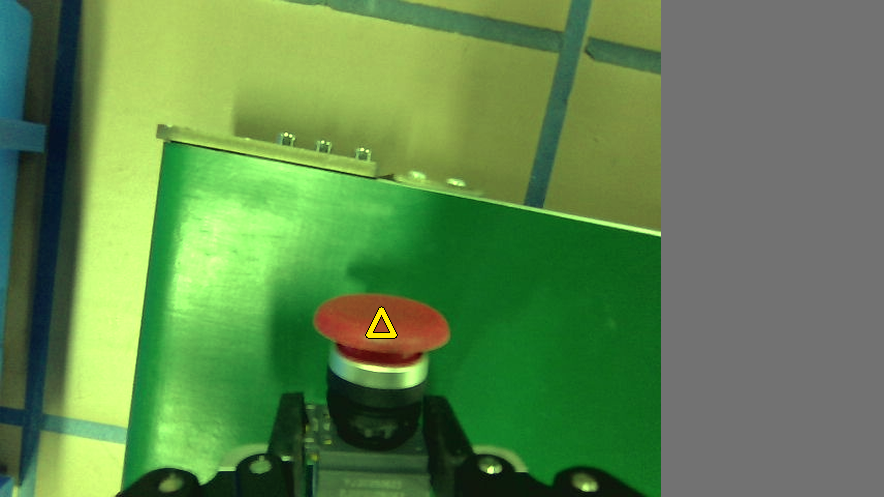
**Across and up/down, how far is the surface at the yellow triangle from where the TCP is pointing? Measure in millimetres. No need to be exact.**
2 millimetres to the right; 37 millimetres up

